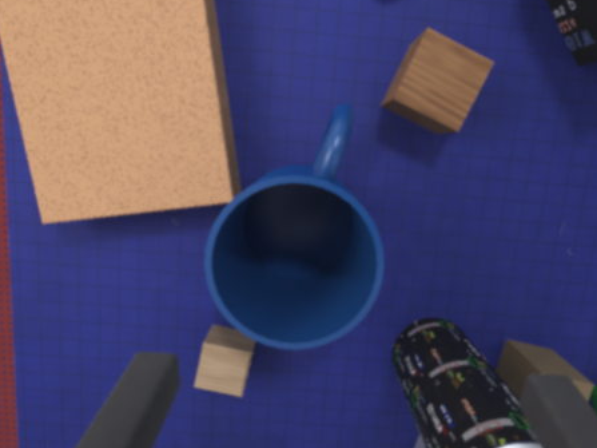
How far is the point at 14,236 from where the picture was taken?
28.8 centimetres

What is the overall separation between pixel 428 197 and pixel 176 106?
16.1cm

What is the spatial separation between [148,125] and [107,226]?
83mm

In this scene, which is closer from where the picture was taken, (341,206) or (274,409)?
(341,206)

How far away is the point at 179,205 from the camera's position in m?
0.249

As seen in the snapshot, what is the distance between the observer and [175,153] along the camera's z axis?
0.244 metres

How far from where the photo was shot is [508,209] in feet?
0.917

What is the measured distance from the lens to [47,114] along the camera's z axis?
0.241 meters

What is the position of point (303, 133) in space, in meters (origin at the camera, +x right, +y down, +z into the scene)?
(0.003, -0.057, 0.273)

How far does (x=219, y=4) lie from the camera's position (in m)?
0.261

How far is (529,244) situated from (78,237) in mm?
295

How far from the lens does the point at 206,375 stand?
270 millimetres

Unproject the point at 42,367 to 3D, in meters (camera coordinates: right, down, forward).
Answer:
(-0.174, 0.097, 0.304)

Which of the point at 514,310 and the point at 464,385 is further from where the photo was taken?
the point at 514,310

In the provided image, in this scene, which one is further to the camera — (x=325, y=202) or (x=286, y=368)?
(x=286, y=368)

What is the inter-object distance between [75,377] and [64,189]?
0.456 ft

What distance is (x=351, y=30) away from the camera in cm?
26.2
